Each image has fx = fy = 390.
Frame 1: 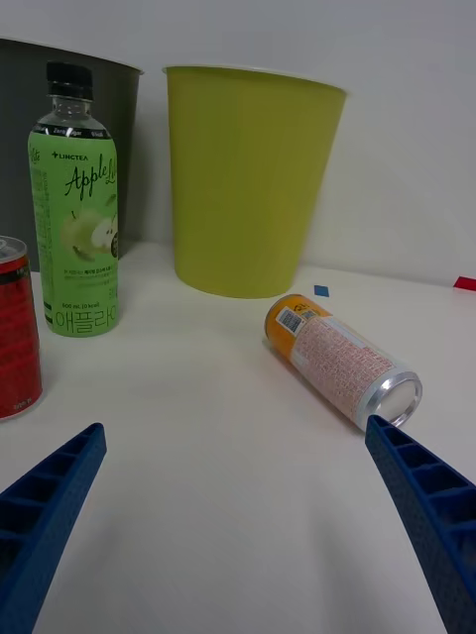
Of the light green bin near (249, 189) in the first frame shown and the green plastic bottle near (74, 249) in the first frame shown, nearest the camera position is the green plastic bottle.
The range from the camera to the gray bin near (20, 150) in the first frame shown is thirty-nine centimetres.
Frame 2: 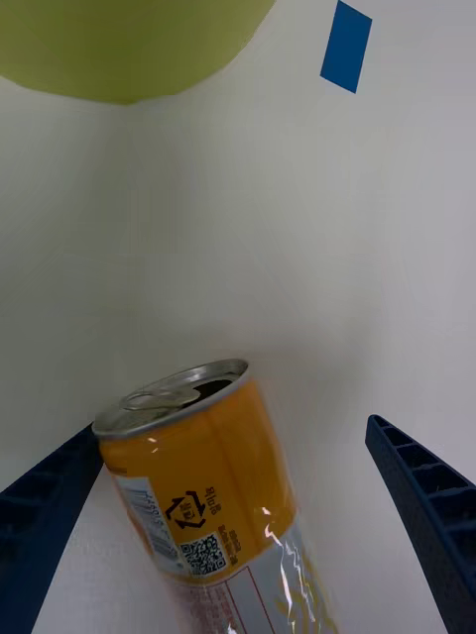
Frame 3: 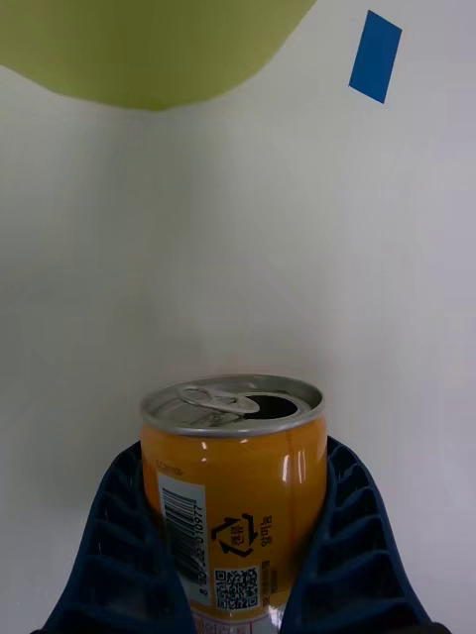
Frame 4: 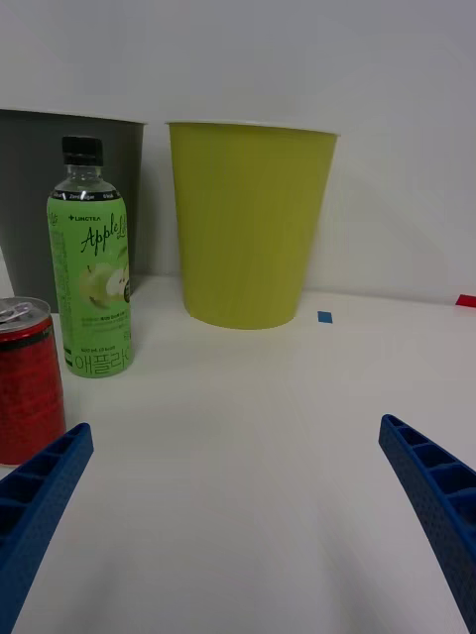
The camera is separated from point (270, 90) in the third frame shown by sixteen centimetres.
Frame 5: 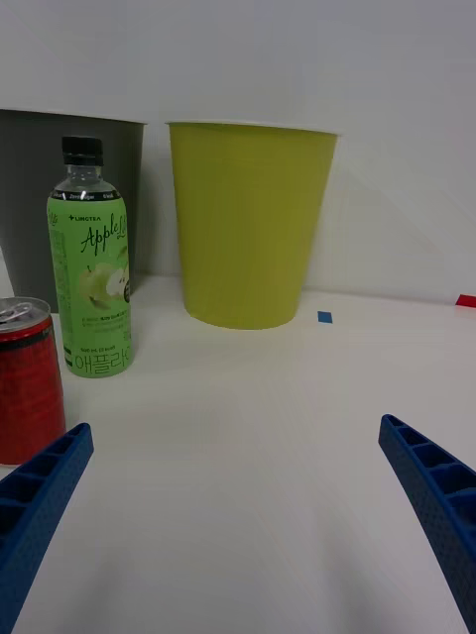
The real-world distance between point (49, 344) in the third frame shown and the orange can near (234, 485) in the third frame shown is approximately eight centimetres.
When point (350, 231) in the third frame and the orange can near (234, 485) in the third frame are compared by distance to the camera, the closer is the orange can near (234, 485) in the third frame.
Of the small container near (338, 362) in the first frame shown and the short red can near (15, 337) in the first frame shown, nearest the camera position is the short red can.
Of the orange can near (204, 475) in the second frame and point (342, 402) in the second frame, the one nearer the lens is the orange can near (204, 475) in the second frame.
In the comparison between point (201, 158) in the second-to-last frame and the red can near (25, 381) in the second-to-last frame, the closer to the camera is the red can near (25, 381) in the second-to-last frame.
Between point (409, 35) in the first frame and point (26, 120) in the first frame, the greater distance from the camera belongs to point (409, 35) in the first frame.
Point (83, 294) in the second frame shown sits fourteen centimetres from the camera.
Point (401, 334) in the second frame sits eighteen centimetres from the camera.
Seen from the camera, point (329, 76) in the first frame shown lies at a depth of fifty centimetres.
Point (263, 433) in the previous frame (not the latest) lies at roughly thirty-one centimetres from the camera.
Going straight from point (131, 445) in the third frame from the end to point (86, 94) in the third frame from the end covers twelve centimetres.
